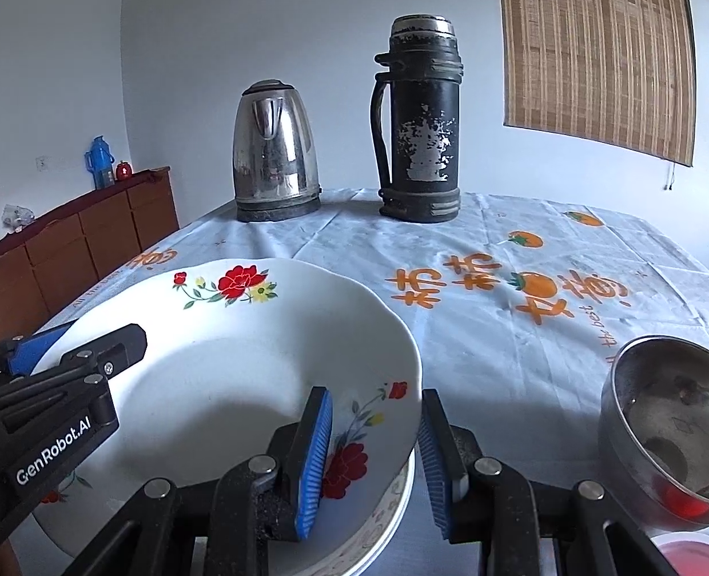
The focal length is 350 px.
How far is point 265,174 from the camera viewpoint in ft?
1.862

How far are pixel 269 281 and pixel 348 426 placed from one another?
92mm

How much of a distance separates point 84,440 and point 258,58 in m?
2.128

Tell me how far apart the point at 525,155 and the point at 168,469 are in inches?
73.38

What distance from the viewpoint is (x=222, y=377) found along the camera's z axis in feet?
0.499

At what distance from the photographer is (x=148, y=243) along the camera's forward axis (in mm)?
2075

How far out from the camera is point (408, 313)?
308 millimetres

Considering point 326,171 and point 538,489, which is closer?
point 538,489

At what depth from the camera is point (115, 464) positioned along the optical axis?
110 millimetres

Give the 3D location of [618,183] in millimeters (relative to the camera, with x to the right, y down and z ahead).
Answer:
(1384, -580, 1412)

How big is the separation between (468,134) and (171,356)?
5.779 ft

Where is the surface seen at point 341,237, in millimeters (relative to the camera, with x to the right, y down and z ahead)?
(-19, -70, 485)

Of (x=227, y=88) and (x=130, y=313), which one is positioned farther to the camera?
(x=227, y=88)

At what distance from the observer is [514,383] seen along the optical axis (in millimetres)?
222

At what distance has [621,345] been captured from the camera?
9.53 inches

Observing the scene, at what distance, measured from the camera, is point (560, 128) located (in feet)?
4.707

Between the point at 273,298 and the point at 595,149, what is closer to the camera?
the point at 273,298

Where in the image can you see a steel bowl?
[686, 428]
